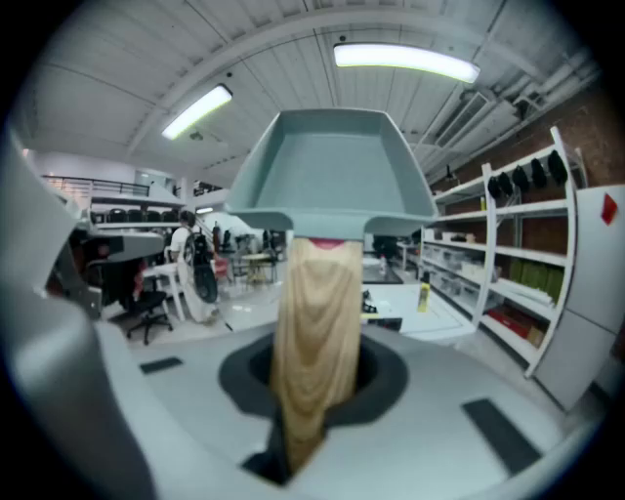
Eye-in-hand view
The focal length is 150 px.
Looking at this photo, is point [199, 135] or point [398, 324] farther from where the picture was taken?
point [199, 135]
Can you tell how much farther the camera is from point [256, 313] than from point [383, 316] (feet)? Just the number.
5.3
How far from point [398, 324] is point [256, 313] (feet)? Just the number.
7.2
